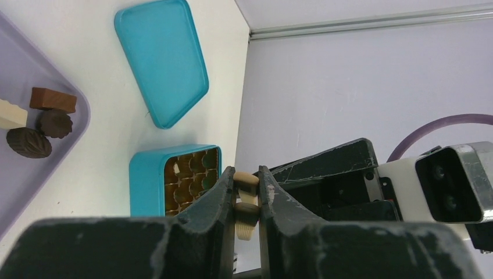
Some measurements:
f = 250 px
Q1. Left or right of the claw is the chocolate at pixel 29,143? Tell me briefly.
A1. Left for the chocolate at pixel 29,143.

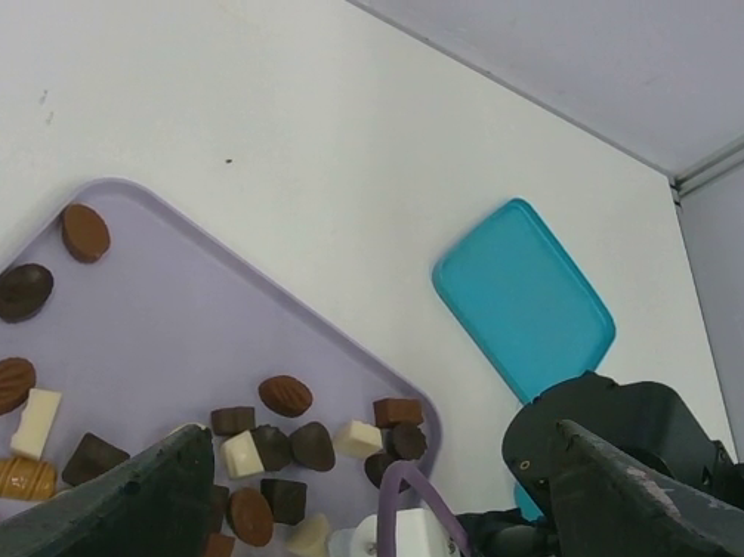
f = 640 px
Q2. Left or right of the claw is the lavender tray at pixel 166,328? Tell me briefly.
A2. Left for the lavender tray at pixel 166,328.

